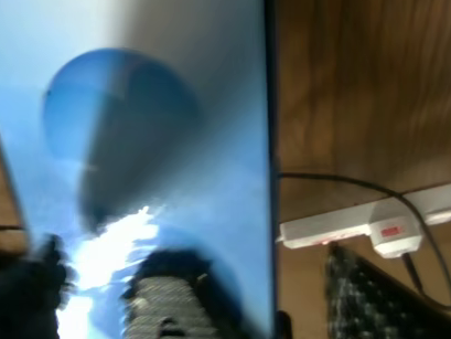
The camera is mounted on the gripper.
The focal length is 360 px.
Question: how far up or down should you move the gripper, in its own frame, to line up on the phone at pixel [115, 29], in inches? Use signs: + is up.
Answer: 2.3

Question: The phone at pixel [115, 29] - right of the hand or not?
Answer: no

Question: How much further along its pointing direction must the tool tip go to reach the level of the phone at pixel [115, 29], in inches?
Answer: 0.5

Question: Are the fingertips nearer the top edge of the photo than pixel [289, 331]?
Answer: yes

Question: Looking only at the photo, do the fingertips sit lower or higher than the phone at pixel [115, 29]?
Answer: lower

